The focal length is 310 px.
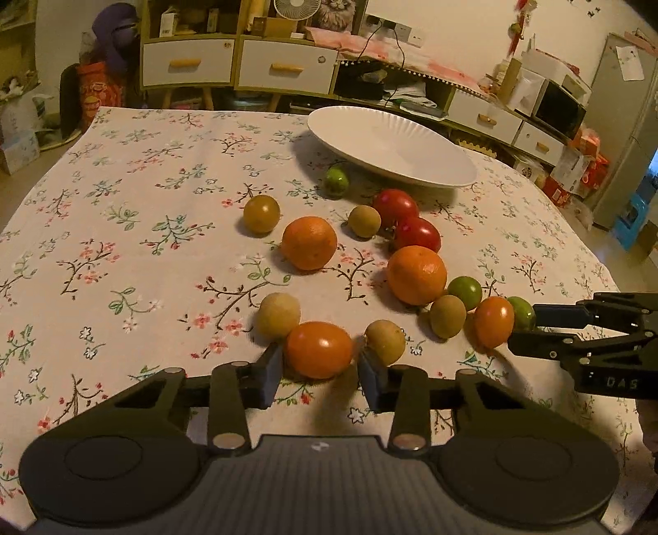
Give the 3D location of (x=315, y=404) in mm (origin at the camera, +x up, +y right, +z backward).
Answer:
(-64, -2, -151)

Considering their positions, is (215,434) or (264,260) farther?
(264,260)

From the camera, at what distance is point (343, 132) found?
0.35 metres

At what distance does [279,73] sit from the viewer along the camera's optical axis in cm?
96.4

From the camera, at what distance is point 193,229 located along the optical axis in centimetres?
21.7

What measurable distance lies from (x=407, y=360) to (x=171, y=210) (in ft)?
0.70

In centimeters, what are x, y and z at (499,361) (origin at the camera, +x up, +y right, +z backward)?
(-5.7, 12.8, -18.8)

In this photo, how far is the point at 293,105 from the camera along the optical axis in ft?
3.59

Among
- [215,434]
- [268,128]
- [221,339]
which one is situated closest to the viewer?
[215,434]

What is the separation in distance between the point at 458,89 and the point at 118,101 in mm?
1482

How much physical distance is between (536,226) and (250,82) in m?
1.09

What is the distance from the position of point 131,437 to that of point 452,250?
0.27m

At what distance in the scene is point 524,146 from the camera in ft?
4.22

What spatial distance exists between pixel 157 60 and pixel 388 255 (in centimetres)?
118.5

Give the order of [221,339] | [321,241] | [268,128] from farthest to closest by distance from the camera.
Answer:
1. [268,128]
2. [321,241]
3. [221,339]

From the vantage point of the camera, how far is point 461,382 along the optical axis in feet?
0.28

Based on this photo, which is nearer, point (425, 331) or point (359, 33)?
point (425, 331)

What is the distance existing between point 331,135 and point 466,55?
1493 mm

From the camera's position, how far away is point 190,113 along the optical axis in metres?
0.36

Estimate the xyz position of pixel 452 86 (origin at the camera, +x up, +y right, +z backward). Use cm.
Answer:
(85.6, 58.1, -104.6)

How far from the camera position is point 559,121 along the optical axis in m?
1.14

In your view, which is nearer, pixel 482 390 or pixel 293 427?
pixel 482 390

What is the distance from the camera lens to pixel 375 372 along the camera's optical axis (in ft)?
0.36
